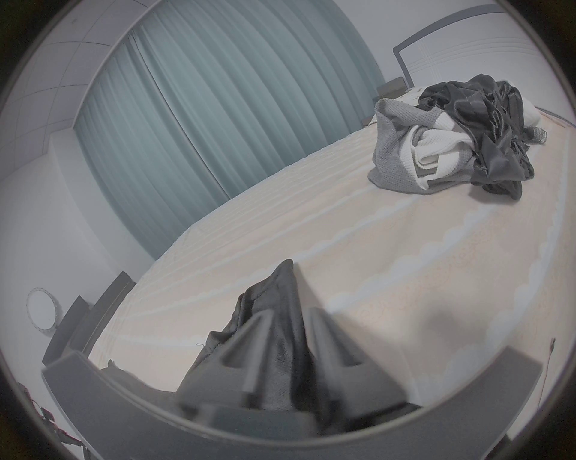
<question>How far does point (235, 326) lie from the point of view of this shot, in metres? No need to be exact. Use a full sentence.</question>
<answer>The camera sees point (235, 326) at a depth of 0.12 m.</answer>
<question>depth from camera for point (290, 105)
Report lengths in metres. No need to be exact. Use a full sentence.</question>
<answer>Seen from the camera, point (290, 105) lies at a depth of 1.00 m.</answer>
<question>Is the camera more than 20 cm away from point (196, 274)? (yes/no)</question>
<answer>Yes.</answer>
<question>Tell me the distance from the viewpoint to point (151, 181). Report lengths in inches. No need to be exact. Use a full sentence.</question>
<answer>The range from the camera to point (151, 181) is 51 in.</answer>
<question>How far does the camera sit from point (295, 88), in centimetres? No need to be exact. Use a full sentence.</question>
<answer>The camera is separated from point (295, 88) by 93 cm.</answer>
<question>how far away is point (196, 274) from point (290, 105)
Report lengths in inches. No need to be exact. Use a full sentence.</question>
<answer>The Euclidean distance from point (290, 105) to point (196, 274) measures 51 in.</answer>
